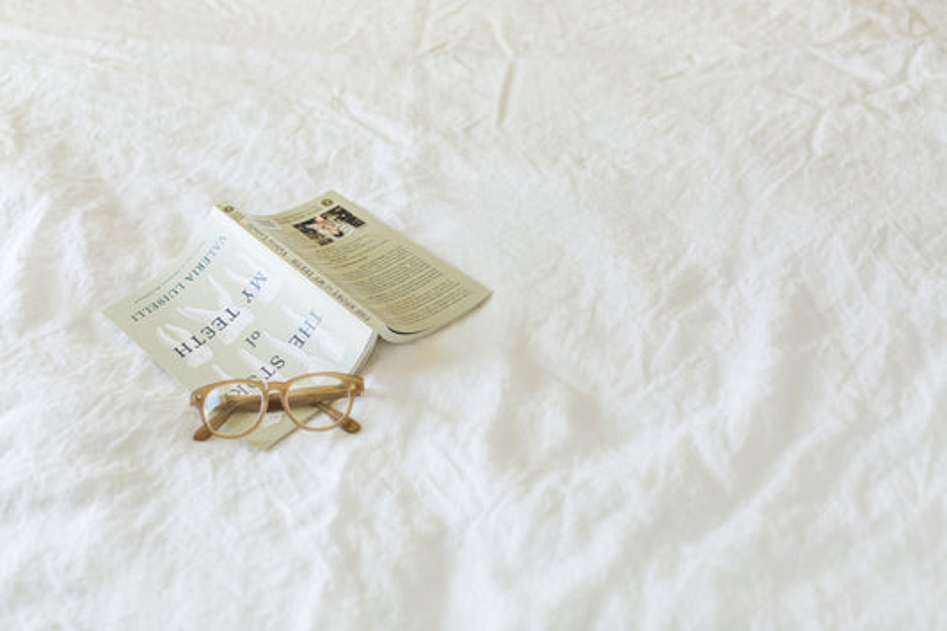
**Question:** Okay, and how long is the eyeglasses?
**Answer:** 13.4 cm.

**Question:** What is the true length of the open book, not its size in pixels?
**Answer:** 31.8 cm.

**Question:** Estimate the real-world distance between the eyeglasses @ (272, 397) and the open book @ (290, 295).
**Answer:** 12.0 cm.

